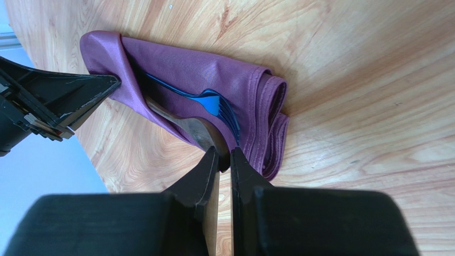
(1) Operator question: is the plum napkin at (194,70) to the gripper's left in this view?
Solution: yep
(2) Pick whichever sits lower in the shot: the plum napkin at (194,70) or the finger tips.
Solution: The finger tips are lower in the shot.
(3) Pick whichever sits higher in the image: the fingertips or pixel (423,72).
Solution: In the image, pixel (423,72) appears higher than the fingertips.
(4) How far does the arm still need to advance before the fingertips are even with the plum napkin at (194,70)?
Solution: 0.068 m more.
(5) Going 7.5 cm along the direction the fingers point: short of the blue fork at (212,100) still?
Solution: nope
